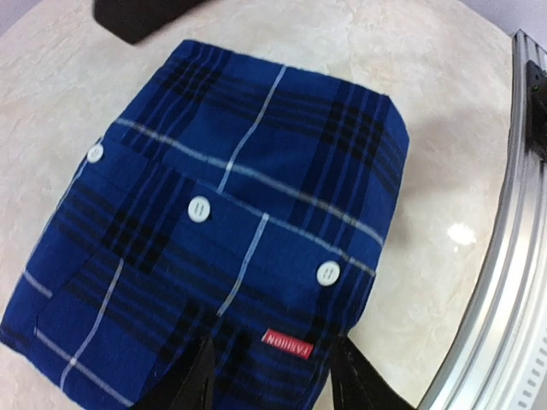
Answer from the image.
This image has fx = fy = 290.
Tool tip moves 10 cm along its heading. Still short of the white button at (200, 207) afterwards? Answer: no
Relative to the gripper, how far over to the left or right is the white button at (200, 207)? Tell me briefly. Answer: Around 3.8 cm to the left.
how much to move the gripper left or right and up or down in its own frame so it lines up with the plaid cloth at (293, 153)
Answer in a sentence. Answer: Move 1.2 cm to the right and 4.2 cm up.
